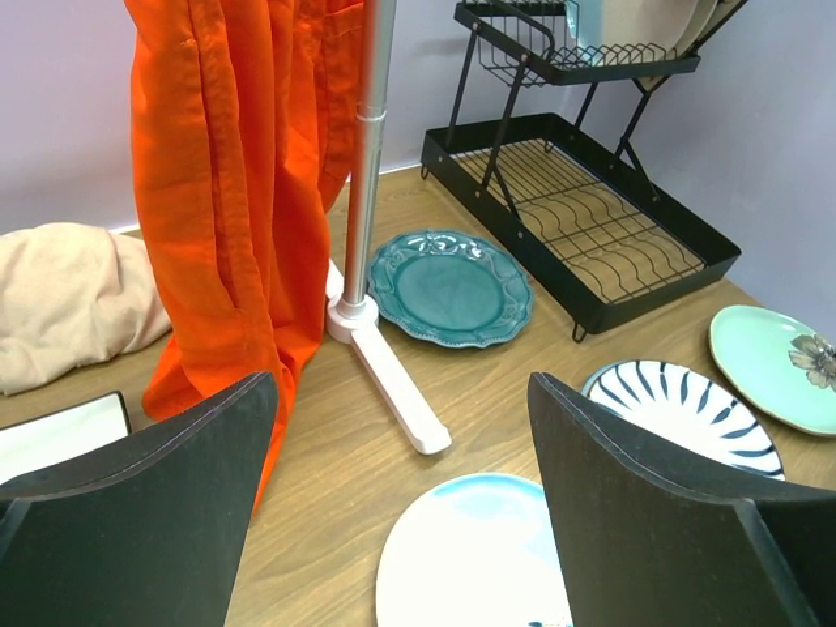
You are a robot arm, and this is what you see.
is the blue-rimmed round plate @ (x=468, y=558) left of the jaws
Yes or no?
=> no
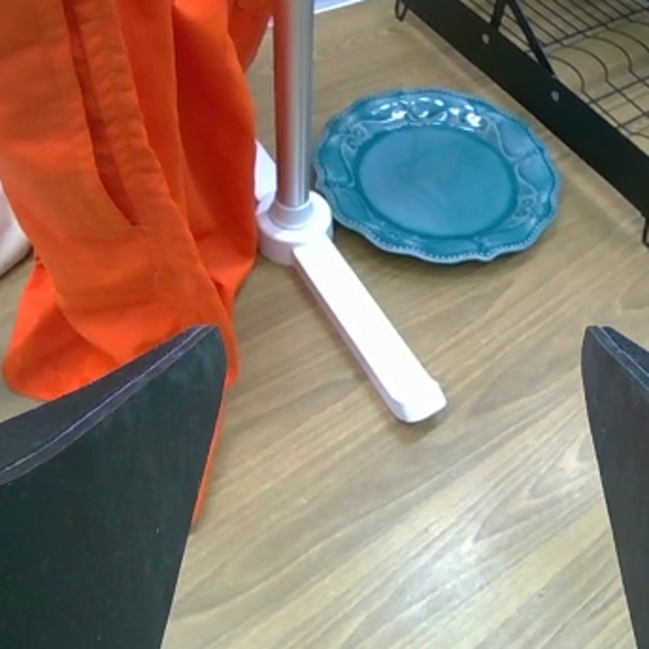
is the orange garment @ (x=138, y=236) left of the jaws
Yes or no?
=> yes
